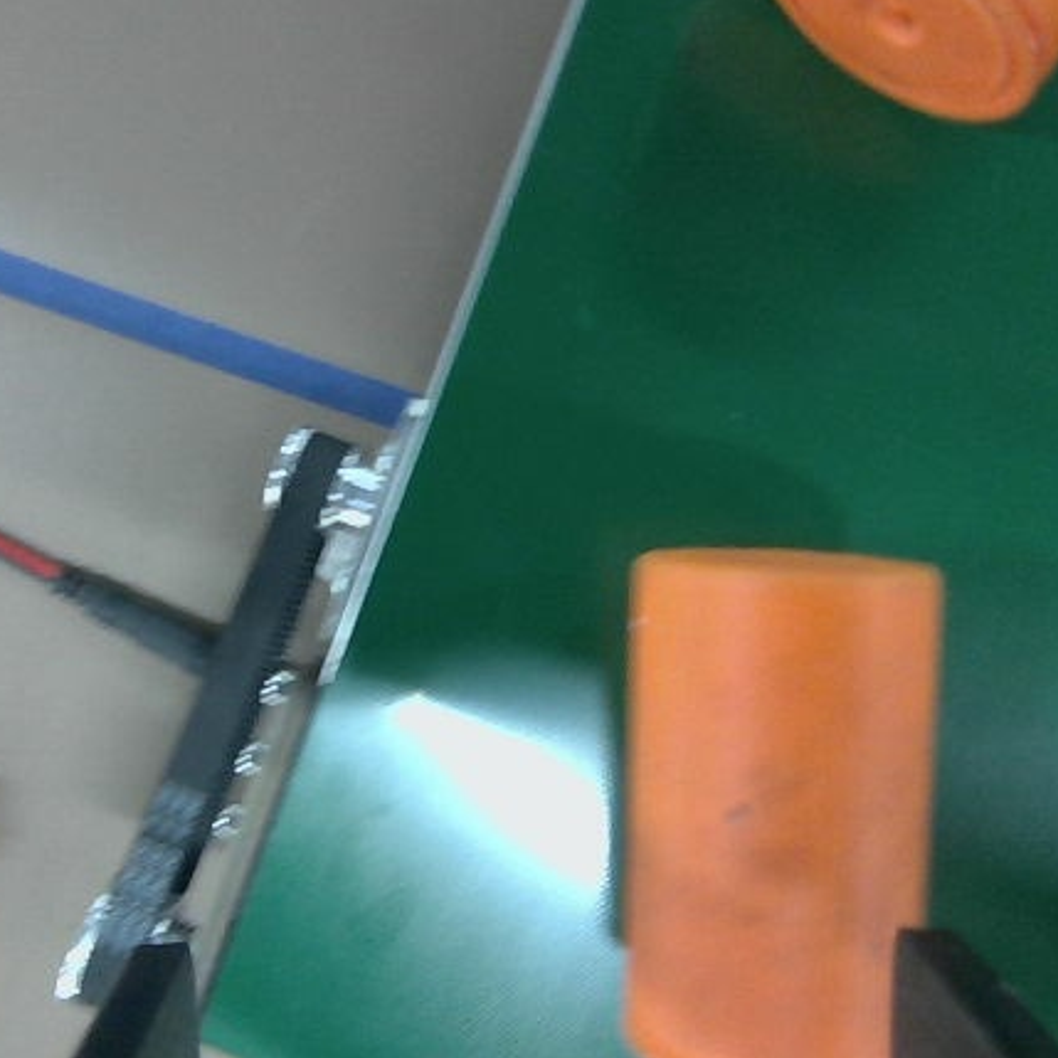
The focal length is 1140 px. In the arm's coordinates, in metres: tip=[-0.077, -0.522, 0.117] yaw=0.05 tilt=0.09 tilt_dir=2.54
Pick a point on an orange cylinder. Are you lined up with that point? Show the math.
Orange cylinder: pixel (780, 664)
Where the gripper would land: (536, 850)
Error right in the picture ≈ 0.038 m
Error up in the picture ≈ 0.038 m
Picture right, in the arm's axes = (cos(yaw), sin(yaw)) = (cos(0.05), sin(0.05)) = (0.999, 0.050)
Picture up, in the arm's axes = (-sin(yaw), cos(yaw)) = (-0.050, 0.999)
Move = error right × picture right + error up × picture up = 0.038 × (0.999, 0.050) + 0.038 × (-0.050, 0.999) = (0.036, 0.040) m
Goal = tip + move = (-0.077, -0.522) + (0.036, 0.040) = (-0.041, -0.482) m
Distance to move = √(0.036² + 0.040²) = 0.054 m
Lined up (within 0.02 m)? 0.054 ≥ 0.02, so no
